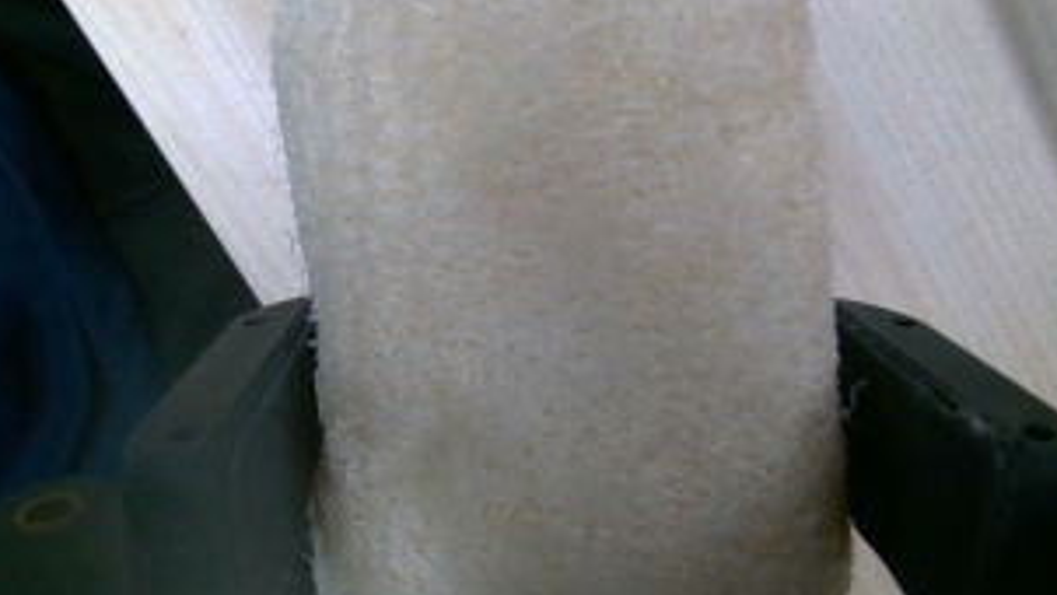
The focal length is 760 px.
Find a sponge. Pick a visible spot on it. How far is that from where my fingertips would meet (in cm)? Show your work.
Where the fingertips would meet: pixel (559, 344), depth: about 11.2 cm
Sponge: pixel (544, 61), depth: about 6.8 cm
Forward = object depth - fingertip depth = 6.8 - 11.2 = -4.4 cm
Right of the fingertips: about -0.5 cm
Down from the fingertips: about -2.8 cm
Straight-line distance = sqrt(forward^2 + right^2 + down^2) = sqrt((-4.4)^2 + (-0.5)^2 + (-2.8)^2) = 5.2 cm
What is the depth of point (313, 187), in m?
0.076
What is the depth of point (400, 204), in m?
0.072
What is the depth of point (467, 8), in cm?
6.8
